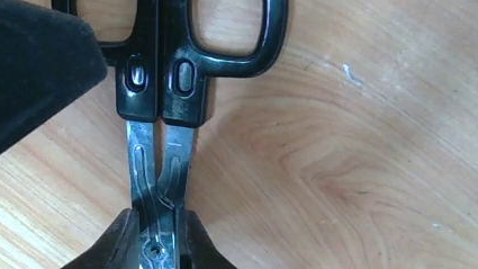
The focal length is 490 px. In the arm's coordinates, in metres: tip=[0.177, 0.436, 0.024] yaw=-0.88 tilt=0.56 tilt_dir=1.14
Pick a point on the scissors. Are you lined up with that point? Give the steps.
Scissors: pixel (164, 68)
Going straight down, the gripper lands at: (160, 219)
Gap right in the picture ≈ 0.002 m
Gap up in the picture ≈ 0.046 m
Picture right, in the arm's axes = (cos(yaw), sin(yaw)) = (cos(-0.88), sin(-0.88)) = (0.637, -0.771)
Picture up, in the arm's axes = (-sin(yaw), cos(yaw)) = (0.771, 0.637)
Move = gap right * picture right + gap up * picture up = 0.002 * (0.637, -0.771) + 0.046 * (0.771, 0.637) = (0.037, 0.028) m
Goal = tip + move = (0.177, 0.436) + (0.037, 0.028) = (0.214, 0.464) m
Length of the move = sqrt(0.037^2 + 0.028^2) = 0.046 m
Lined up (within 0.02 m)? 0.046 >= 0.02, so no
